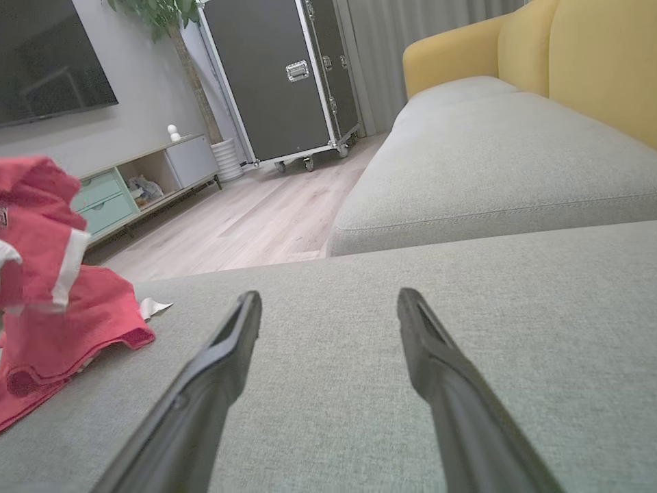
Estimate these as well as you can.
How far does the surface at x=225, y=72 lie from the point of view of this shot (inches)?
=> 99.6
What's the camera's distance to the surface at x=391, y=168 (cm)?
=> 74.5
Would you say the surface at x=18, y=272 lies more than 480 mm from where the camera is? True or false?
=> false
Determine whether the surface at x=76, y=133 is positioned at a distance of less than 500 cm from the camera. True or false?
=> true
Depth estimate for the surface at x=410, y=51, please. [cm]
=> 246.9
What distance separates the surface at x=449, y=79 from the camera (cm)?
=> 238.5
